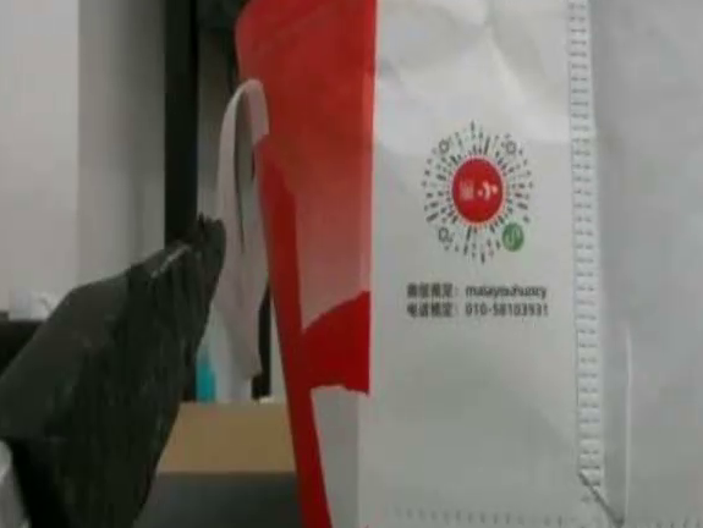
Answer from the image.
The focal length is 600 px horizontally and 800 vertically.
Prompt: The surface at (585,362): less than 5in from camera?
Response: no

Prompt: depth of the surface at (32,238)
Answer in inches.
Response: Around 35.0in.

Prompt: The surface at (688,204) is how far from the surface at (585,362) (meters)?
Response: About 0.065m, straight-line.

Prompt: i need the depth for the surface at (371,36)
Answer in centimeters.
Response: I'd estimate 26.3cm.

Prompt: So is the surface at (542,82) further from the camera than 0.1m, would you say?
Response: yes

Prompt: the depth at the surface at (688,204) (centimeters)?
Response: The surface at (688,204) sits about 22.8cm away.

